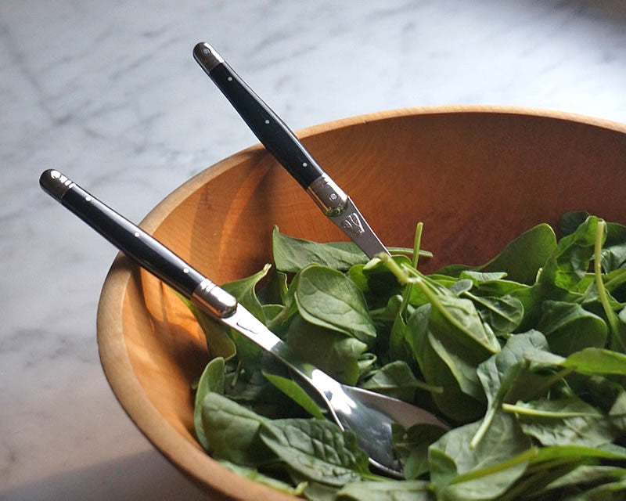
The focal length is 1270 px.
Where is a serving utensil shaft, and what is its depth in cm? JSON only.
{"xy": [289, 150], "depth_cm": 62.2}
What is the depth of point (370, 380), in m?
0.57
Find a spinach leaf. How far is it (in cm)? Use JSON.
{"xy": [510, 376], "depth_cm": 53.5}
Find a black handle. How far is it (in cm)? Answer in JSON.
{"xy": [122, 233], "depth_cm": 56.9}
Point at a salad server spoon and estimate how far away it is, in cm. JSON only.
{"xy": [236, 316], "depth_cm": 56.9}
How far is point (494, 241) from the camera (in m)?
0.67
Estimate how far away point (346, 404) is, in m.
0.56
